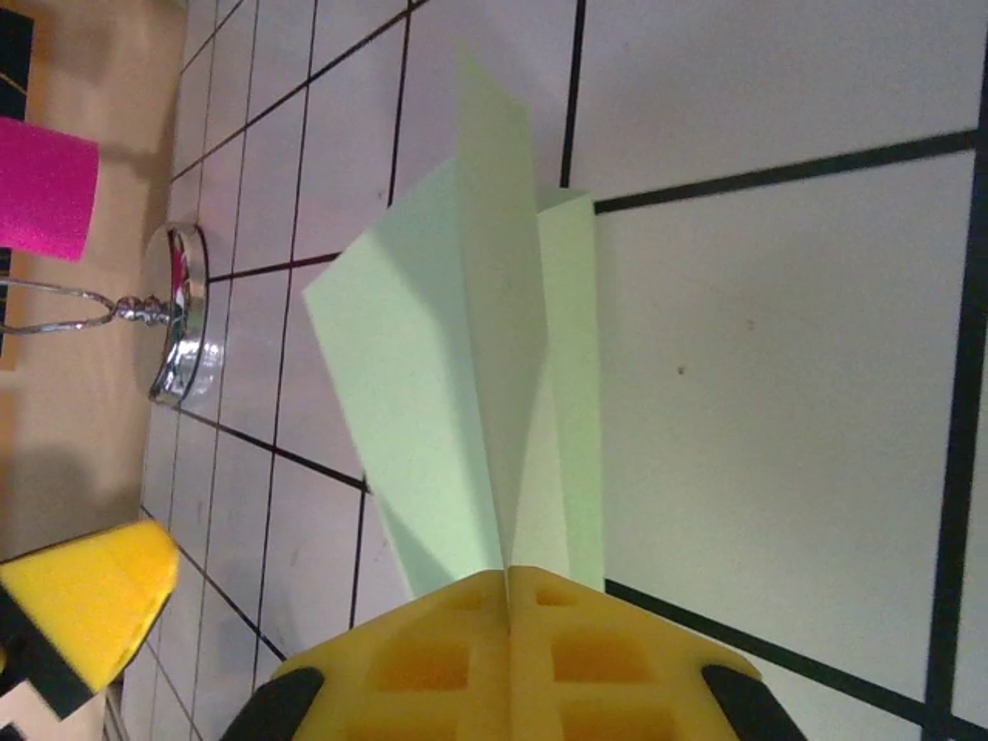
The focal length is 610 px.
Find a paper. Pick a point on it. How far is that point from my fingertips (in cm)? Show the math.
Where the fingertips would meet: pixel (507, 602), depth ≈ 9.3 cm
Paper: pixel (454, 317), depth ≈ 12.2 cm
Forward = object depth - fingertip depth = 12.2 - 9.3 = 2.9 cm
Right of the fingertips ≈ -1.0 cm
Down from the fingertips ≈ -4.6 cm
Distance = sqrt(forward^2 + right^2 + down^2) = sqrt(2.9^2 + (-1.0)^2 + (-4.6)^2) = 5.5 cm
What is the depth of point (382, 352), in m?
0.14
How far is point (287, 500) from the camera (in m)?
0.31
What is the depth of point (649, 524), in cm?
14.9
